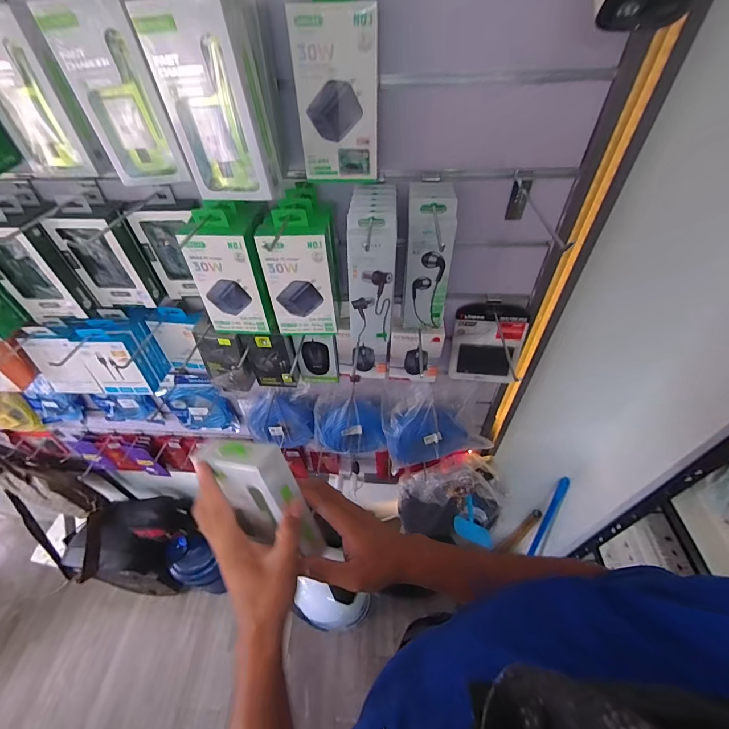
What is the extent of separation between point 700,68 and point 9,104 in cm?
81.7

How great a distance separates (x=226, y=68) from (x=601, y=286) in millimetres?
797

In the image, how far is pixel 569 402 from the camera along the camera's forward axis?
1.072m

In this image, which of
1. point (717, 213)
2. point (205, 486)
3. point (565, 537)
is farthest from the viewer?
point (565, 537)

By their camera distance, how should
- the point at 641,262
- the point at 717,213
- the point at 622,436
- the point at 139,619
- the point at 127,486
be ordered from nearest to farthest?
the point at 717,213, the point at 641,262, the point at 622,436, the point at 127,486, the point at 139,619

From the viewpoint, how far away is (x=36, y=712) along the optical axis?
4.722 feet

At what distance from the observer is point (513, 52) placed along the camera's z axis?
42.1cm

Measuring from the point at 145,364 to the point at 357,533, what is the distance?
0.533 meters

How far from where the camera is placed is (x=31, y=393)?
907 millimetres

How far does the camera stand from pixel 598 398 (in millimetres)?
976

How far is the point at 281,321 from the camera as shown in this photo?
0.553 metres

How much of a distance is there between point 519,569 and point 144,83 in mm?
671

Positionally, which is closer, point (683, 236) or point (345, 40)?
point (345, 40)

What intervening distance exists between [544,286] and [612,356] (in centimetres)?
39.5

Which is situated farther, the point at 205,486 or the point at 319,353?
the point at 319,353

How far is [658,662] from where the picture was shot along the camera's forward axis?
0.197 meters

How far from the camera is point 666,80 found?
378 mm

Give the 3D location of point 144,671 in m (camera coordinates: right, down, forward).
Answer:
(-0.937, 1.306, 1.524)

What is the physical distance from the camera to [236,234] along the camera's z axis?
0.461m

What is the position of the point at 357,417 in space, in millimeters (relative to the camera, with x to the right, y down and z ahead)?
(-15, 123, 830)

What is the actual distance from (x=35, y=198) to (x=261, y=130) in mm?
436

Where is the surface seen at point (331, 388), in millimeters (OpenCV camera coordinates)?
(-76, 55, 819)

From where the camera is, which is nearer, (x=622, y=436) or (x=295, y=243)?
(x=295, y=243)
